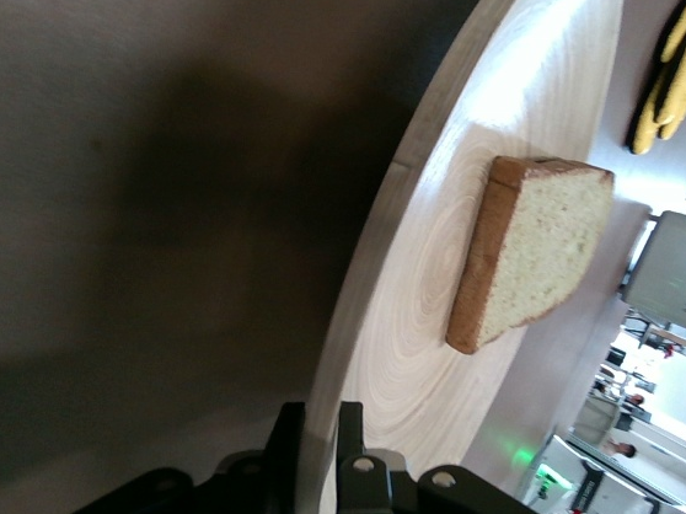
### Would you say the plate near (403, 331) is behind the spot at pixel (23, 380), depth-wise, from the camera's view? (Use unknown if it's out of view.)
yes

### Give the 3D distance separating the spot at pixel (652, 260) and the spot at pixel (239, 490). Give it in mm. Reply in plain English.
About 1240 mm apart.

